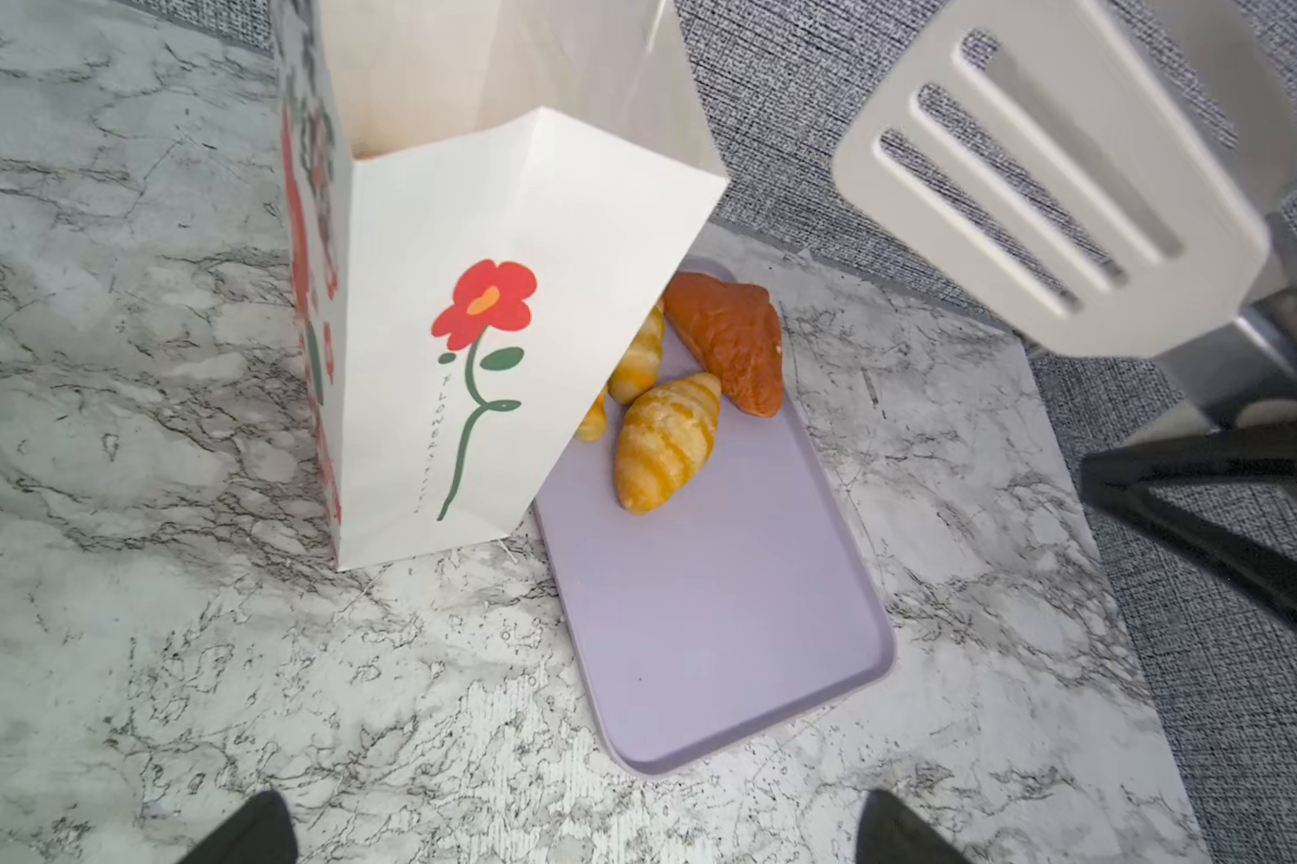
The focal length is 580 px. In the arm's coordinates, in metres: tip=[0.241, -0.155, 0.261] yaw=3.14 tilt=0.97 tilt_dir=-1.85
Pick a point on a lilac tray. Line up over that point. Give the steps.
Lilac tray: pixel (721, 633)
Spot straight below the gripper: (384, 804)
Gap right in the picture ~ 0.221 m
Gap up in the picture ~ 0.100 m
Picture right, in the arm's axes = (cos(yaw), sin(yaw)) = (cos(3.14), sin(3.14)) = (-1.000, 0.002)
Picture up, in the arm's axes = (-sin(yaw), cos(yaw)) = (-0.002, -1.000)
Move = gap right * picture right + gap up * picture up = 0.221 * (-1.000, 0.002) + 0.100 * (-0.002, -1.000) = (-0.221, -0.100) m
Goal = tip + move = (0.241, -0.155) + (-0.221, -0.100) = (0.020, -0.255) m
Distance to move = sqrt((-0.221)**2 + (-0.100)**2) = 0.243 m
Lined up before the move (within 0.02 m)? 0.243 >= 0.02, so no
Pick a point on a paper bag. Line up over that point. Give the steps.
Paper bag: pixel (461, 410)
Spot straight below the gripper: (384, 804)
Gap right in the picture ~ -0.002 m
Gap up in the picture ~ 0.139 m
Picture right, in the arm's axes = (cos(yaw), sin(yaw)) = (cos(3.14), sin(3.14)) = (-1.000, 0.002)
Picture up, in the arm's axes = (-sin(yaw), cos(yaw)) = (-0.002, -1.000)
Move = gap right * picture right + gap up * picture up = -0.002 * (-1.000, 0.002) + 0.139 * (-0.002, -1.000) = (0.002, -0.139) m
Goal = tip + move = (0.241, -0.155) + (0.002, -0.139) = (0.243, -0.294) m
Distance to move = sqrt(0.002**2 + (-0.139)**2) = 0.139 m
Lined up before the move (within 0.02 m)? 0.139 >= 0.02, so no
